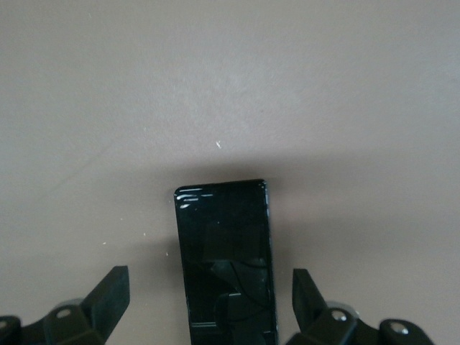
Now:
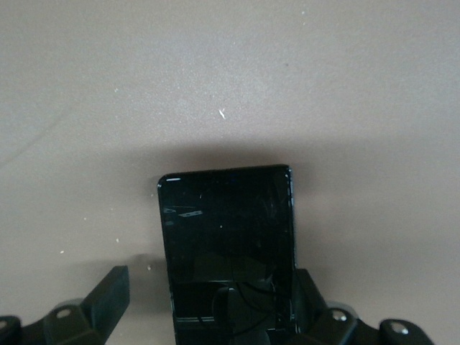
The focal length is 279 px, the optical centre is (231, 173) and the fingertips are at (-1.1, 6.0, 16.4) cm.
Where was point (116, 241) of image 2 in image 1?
[143, 235]
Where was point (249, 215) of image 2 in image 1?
[237, 214]
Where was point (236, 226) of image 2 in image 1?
[229, 222]
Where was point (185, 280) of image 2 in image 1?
[195, 260]
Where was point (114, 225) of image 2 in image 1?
[142, 223]
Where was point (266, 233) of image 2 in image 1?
[249, 229]
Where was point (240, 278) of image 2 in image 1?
[239, 257]
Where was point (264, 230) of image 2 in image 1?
[248, 226]
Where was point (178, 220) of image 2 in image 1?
[189, 218]
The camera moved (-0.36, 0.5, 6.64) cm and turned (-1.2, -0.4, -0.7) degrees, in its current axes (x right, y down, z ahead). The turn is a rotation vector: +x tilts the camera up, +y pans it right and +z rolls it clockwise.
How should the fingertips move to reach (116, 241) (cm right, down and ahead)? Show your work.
Same point in image 1: (143, 235)
Lens distortion: small
Corrected for the turn = (143, 235) rotated by (1.2, 0.4, 0.7) degrees = (145, 228)
Shift in x = 145 - 116 = 29 px
Pixels from centre = 145 - 231 = -86 px
Depth = (focal length * move right - pixels from centre * move ahead) / shift = (279 * (-0.36) - (-86) * 6.64) / 29 = (-100.44 - (-571.04)) / 29 = 470.6 / 29 = 16.2 cm
Right of the camera = (x - centre x) * depth / focal length = (116 - 231) * 16.2 / 279 = -6.7 cm
Down from the camera = (y - centre y) * depth / focal length = (241 - 173) * 16.2 / 279 = 3.9 cm
Offset = (right, down, depth) - fingertips = (-6.7, 3.9, 16.2) - (-1.1, 6.0, 16.4) = (-5.6, -2.1, -0.2) cm
Between the fingers? no
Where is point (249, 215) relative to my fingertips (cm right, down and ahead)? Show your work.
Same point in image 1: (237, 214)
Lens distortion: small, but the shift is too small to rely on once the turn is undone
Depth: about 14.5 cm
Right of the camera = (x - centre x) * depth / focal length = (249 - 231) * 14.5 / 279 = 0.9 cm
Down from the camera = (y - centre y) * depth / focal length = (215 - 173) * 14.5 / 279 = 2.2 cm
Offset = (right, down, depth) - fingertips = (0.9, 2.2, 14.5) - (-1.1, 6.0, 16.4) = (2.0, -3.8, -1.9) cm
Between the fingers? no
